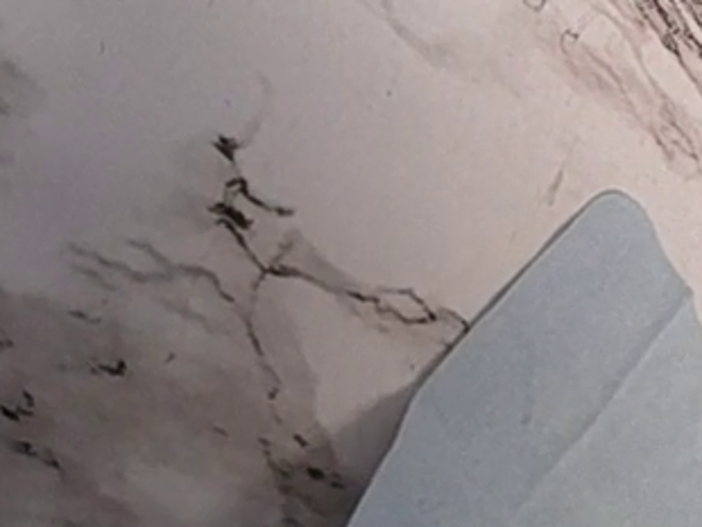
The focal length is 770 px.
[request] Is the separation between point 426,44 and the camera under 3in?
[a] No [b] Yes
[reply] a
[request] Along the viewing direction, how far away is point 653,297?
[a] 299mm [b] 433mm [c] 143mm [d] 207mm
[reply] c
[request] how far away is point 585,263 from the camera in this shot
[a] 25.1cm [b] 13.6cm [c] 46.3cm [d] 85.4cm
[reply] b
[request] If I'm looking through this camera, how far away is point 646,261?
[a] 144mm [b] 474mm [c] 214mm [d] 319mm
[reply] a
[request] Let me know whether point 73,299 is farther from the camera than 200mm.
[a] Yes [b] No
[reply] b
